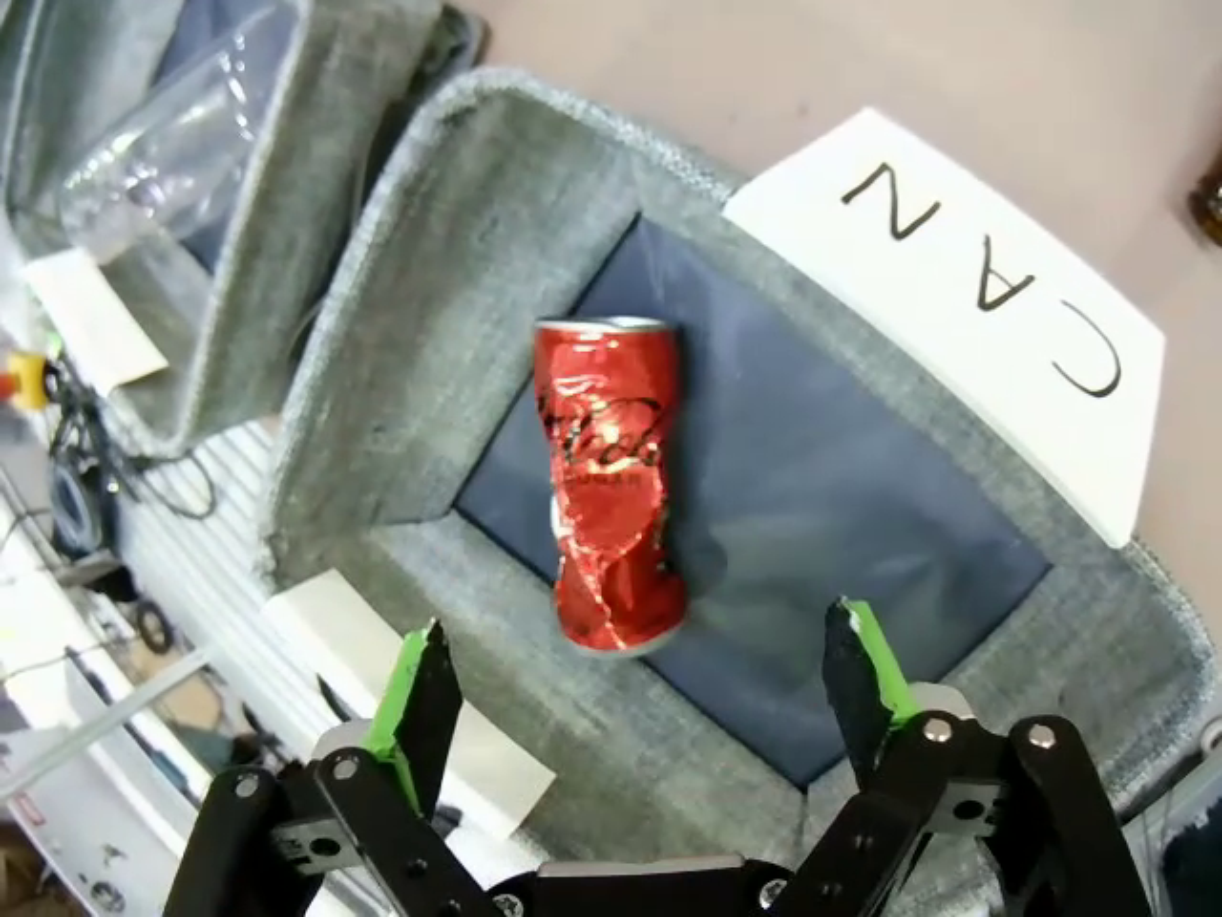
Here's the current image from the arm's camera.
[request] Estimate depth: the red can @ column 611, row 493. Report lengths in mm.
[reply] 247 millimetres from the camera.
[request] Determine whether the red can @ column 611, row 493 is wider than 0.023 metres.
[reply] yes
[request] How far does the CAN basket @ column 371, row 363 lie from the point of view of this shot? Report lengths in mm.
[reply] Maybe 248 millimetres.
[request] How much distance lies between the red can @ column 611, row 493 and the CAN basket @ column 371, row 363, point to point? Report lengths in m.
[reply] ~0.102 metres
